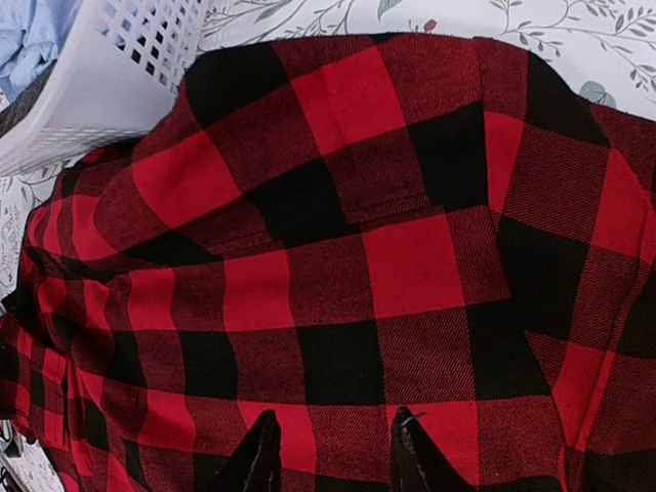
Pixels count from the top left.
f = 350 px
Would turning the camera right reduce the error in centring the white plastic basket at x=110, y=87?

no

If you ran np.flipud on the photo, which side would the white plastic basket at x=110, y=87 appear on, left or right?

left

